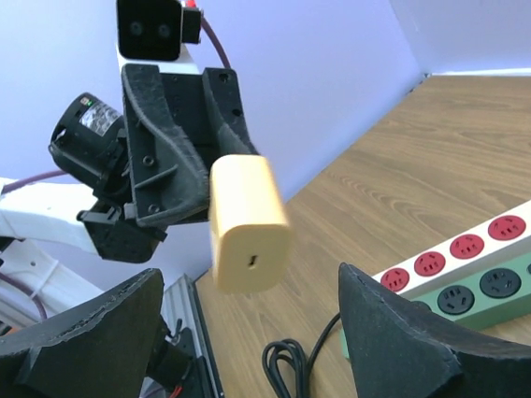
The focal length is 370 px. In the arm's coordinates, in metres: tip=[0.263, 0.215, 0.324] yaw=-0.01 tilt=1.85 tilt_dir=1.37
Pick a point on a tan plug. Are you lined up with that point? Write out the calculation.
Tan plug: pixel (251, 232)
Going straight down, the gripper lands at: (249, 273)
Error right in the picture ≈ 0.013 m
Error up in the picture ≈ -0.004 m
Picture right, in the arm's axes = (cos(yaw), sin(yaw)) = (cos(-0.01), sin(-0.01)) = (1.000, -0.010)
Picture up, in the arm's axes = (-sin(yaw), cos(yaw)) = (0.010, 1.000)
Move = error right · picture right + error up · picture up = 0.013 · (1.000, -0.010) + (-0.004) · (0.010, 1.000) = (0.013, -0.004) m
Target = tip + move = (0.263, 0.215) + (0.013, -0.004) = (0.276, 0.211) m
Length of the move = √(0.013² + (-0.004)²) = 0.014 m
Lined up (within 0.02 m)? 0.014 < 0.02, so yes
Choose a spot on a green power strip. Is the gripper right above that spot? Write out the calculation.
Green power strip: pixel (500, 293)
Going straight down, the gripper lands at: (249, 273)
Error right in the picture ≈ 0.110 m
Error up in the picture ≈ 0.154 m (as if seen from straight overhead; perspective puts the point's pixel below the landing spot)
Picture right, in the arm's axes = (cos(yaw), sin(yaw)) = (cos(-0.01), sin(-0.01)) = (1.000, -0.010)
Picture up, in the arm's axes = (-sin(yaw), cos(yaw)) = (0.010, 1.000)
Move = error right · picture right + error up · picture up = 0.110 · (1.000, -0.010) + 0.154 · (0.010, 1.000) = (0.112, 0.153) m
Target = tip + move = (0.263, 0.215) + (0.112, 0.153) = (0.375, 0.368) m
Length of the move = √(0.112² + 0.153²) = 0.190 m
Lined up (within 0.02 m)? 0.190 ≥ 0.02, so no
